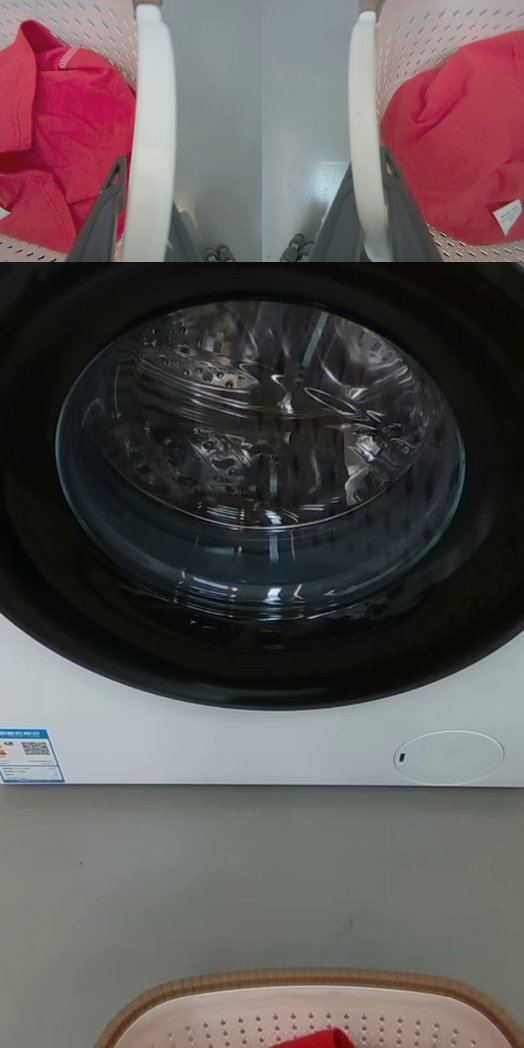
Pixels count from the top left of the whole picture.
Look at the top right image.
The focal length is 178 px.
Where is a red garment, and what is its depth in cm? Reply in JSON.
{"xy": [482, 138], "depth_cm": 13.5}
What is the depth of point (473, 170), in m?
0.134
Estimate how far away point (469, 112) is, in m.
0.139
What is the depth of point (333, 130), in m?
0.341
